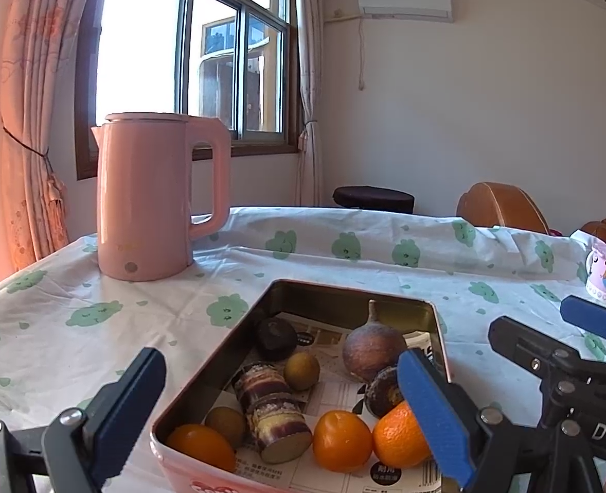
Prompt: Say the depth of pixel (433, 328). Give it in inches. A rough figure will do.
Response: 9 inches.

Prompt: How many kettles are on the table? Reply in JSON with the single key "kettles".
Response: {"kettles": 1}

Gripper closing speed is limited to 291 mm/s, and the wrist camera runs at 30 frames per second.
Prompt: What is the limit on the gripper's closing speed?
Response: The gripper's closing speed is limited to 291 mm/s.

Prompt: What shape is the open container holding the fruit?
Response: Rectangular

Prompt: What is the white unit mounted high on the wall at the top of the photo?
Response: An air conditioner

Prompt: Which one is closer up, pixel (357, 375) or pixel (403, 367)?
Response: Pixel (403, 367).

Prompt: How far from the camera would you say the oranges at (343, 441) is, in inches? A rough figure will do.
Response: 6 inches.

